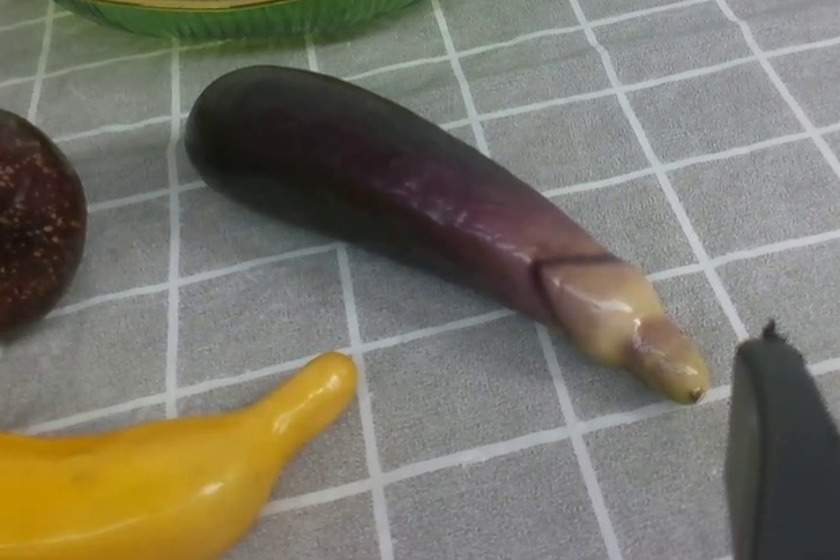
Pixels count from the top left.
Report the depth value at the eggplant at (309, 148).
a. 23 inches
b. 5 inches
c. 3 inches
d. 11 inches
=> d. 11 inches
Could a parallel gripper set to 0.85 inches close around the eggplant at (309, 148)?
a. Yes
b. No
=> b. No
